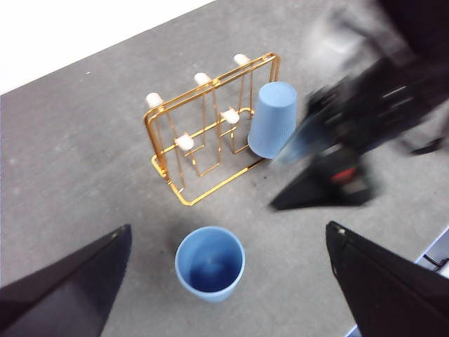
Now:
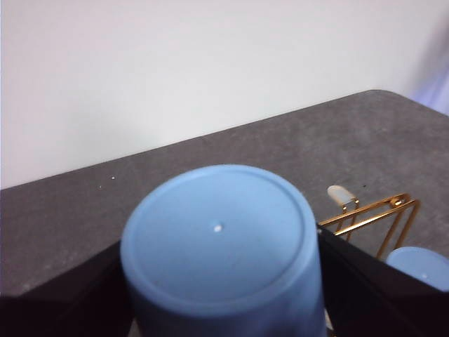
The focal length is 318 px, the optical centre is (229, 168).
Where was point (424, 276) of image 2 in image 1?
[276, 94]
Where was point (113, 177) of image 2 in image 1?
[88, 72]
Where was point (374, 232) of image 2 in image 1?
hidden
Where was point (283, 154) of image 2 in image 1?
[217, 37]
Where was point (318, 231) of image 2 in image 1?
on the gripper
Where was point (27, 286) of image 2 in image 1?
[57, 148]
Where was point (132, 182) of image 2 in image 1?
[104, 74]
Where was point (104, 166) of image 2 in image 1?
[77, 64]
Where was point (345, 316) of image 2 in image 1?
on the gripper
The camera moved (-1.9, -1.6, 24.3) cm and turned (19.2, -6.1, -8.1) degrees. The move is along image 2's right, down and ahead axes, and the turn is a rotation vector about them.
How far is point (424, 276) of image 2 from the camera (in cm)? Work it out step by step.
In image 1: (276, 94)
Lens distortion: small
Corrected for the turn = (276, 94) rotated by (-19.2, 6.1, 8.1) degrees = (313, 211)
Disparity in x = 313 − 424 = -111 px
Pixels from centre = 313 − 229 = 84 px
Depth = (focal length × move right − pixels from centre × move ahead) / disparity = (318 × (-1.9) − 84 × 24.3) / (-111) = (-604.2 − 2041.2) / (-111) = -2645.4 / (-111) = 23.8 cm
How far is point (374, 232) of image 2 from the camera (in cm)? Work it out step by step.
In image 1: hidden, so can't triangulate
Depth ≈ 47.5 cm
